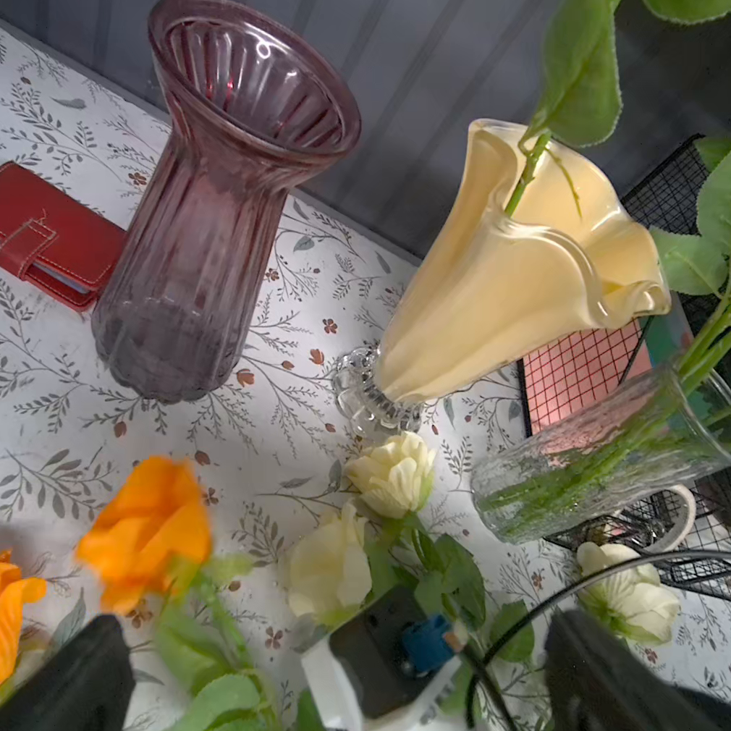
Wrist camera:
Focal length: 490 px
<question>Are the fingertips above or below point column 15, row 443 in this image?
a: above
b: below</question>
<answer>b</answer>
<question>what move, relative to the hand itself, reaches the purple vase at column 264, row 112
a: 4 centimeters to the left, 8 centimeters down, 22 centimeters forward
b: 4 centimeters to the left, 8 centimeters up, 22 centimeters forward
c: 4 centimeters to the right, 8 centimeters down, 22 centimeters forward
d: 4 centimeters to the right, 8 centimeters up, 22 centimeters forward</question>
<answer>b</answer>
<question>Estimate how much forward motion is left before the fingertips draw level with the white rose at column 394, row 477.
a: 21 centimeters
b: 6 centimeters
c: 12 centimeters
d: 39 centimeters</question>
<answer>a</answer>
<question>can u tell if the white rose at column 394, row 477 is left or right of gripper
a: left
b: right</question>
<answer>b</answer>
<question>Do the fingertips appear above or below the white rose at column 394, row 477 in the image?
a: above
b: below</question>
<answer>b</answer>
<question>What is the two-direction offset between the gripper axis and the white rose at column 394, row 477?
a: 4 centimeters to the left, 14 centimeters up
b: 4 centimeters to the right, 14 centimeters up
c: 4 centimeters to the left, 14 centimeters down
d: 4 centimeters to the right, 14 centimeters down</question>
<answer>d</answer>
